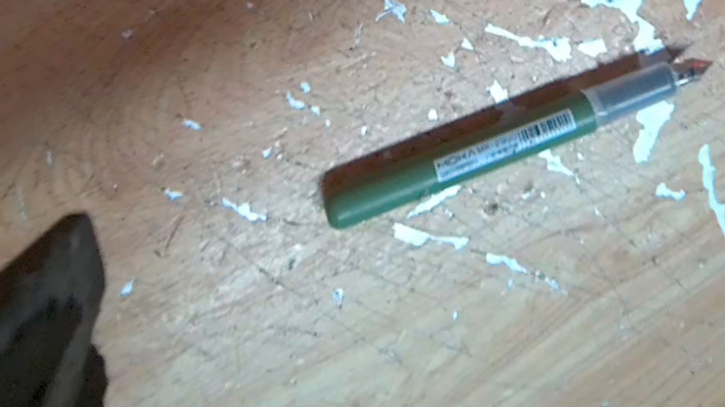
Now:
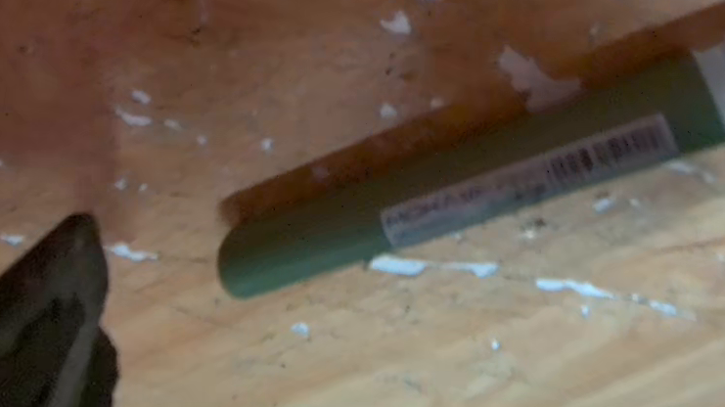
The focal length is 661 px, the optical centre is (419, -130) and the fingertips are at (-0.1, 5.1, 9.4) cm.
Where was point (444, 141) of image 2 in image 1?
[456, 140]
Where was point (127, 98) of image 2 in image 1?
[297, 87]
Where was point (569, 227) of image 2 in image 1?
[509, 211]
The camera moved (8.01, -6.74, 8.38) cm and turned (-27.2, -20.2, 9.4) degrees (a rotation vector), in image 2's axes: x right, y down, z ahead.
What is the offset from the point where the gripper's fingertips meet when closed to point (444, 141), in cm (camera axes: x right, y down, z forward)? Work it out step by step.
Match in image 1: (456, 140)
Lens distortion: small
With the camera's turn undone = (456, 140) rotated by (27.2, 20.2, -9.4) degrees = (716, -210)
Disparity in y = -210 - 141 = -351 px
Pixels from centre = -210 - (-130) = -80 px
Depth = (focal length * move down - pixels from centre * move ahead) / disparity = (661 * (-6.74) - (-80) * 8.38) / (-351) = (-4455.14 - (-670.4)) / (-351) = -3784.74 / (-351) = 10.8 cm
Right of the camera ~ 0.4 cm
Down from the camera ~ 4.2 cm
Offset = (right, down, depth) - fingertips = (0.4, 4.2, 10.8) - (-0.1, 5.1, 9.4) = (0.5, -0.9, 1.4) cm
Between the fingers? no
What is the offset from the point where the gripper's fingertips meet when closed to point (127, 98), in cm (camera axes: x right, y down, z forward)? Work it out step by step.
Match in image 1: (297, 87)
Lens distortion: small
With the camera's turn undone = (297, 87) rotated by (27.2, 20.2, -9.4) degrees = (546, -240)
Disparity in x = 546 - 127 = 419 px
Pixels from centre = 546 - 419 = 127 px
Depth = (focal length * move right - pixels from centre * move ahead) / disparity = (661 * 8.01 - 127 * 8.38) / 419 = (5294.61 - 1064.26) / 419 = 4230.35 / 419 = 10.1 cm
Right of the camera ~ -4.5 cm
Down from the camera ~ 3.3 cm
Offset = (right, down, depth) - fingertips = (-4.5, 3.3, 10.1) - (-0.1, 5.1, 9.4) = (-4.4, -1.8, 0.7) cm
Between the fingers? maybe
